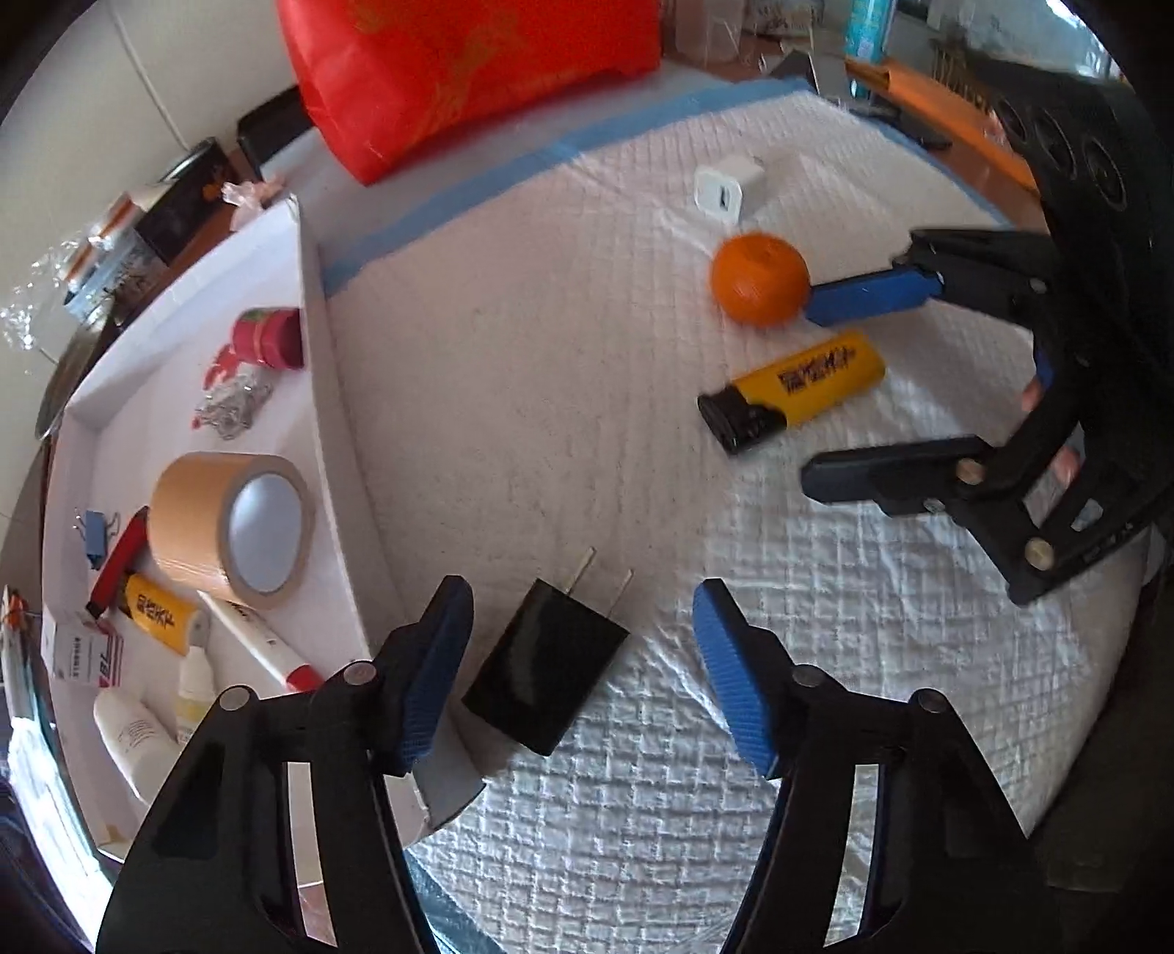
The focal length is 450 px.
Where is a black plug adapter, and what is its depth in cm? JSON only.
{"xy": [546, 664], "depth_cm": 11.0}
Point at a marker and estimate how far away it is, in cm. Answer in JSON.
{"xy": [260, 645], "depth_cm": 12.6}
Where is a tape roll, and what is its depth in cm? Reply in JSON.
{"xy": [228, 529], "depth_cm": 10.4}
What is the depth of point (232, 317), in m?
0.203
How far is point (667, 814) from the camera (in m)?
0.108
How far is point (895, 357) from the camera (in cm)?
15.6
